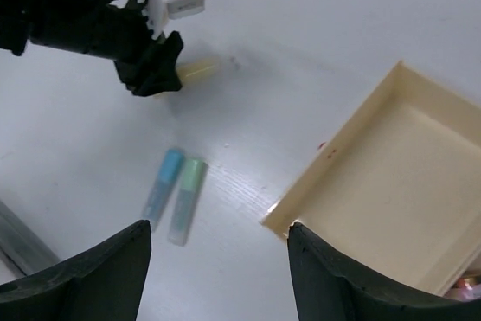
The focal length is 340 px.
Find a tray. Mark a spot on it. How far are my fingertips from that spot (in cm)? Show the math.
Where the fingertips would meet: at (218, 229), depth: about 14.9 cm
Tray: at (401, 191), depth: about 38.6 cm
Ahead = object depth - fingertip depth = 38.6 - 14.9 = 23.7 cm
Right of the fingertips: about 20.0 cm
Down from the fingertips: about -1.2 cm
Distance = sqrt(ahead^2 + right^2 + down^2) = sqrt(23.7^2 + 20.0^2 + (-1.2)^2) = 31.0 cm
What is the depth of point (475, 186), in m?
0.364
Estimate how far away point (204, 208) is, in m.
0.456
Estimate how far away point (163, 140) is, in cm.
49.5
